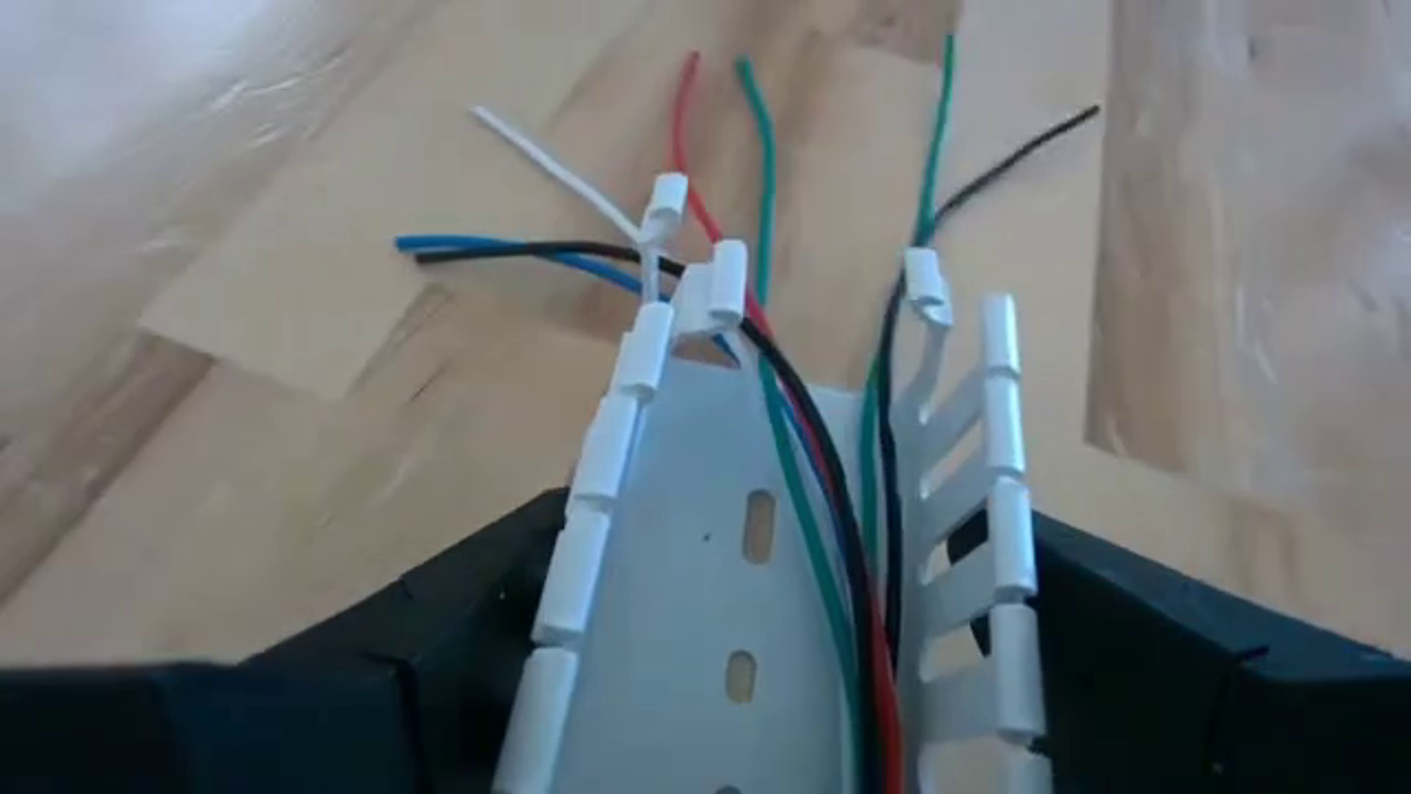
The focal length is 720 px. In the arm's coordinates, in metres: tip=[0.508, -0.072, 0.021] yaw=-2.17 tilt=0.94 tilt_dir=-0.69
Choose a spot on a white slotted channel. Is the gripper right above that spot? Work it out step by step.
White slotted channel: pixel (728, 596)
Spot straight below the gripper: (759, 563)
Gap right in the picture ≈ -0.005 m
Gap up in the picture ≈ -0.005 m
Picture right, in the arm's axes = (cos(yaw), sin(yaw)) = (cos(-2.17), sin(-2.17)) = (-0.564, -0.826)
Picture up, in the arm's axes = (-sin(yaw), cos(yaw)) = (0.826, -0.564)
Move = gap right · picture right + gap up · picture up = -0.005 · (-0.564, -0.826) + (-0.005) · (0.826, -0.564) = (-0.001, 0.007) m
Goal = tip + move = (0.508, -0.072) + (-0.001, 0.007) = (0.507, -0.065) m
Length of the move = √((-0.001)² + 0.007²) = 0.007 m
Lined up (within 0.02 m)? 0.007 < 0.02, so yes
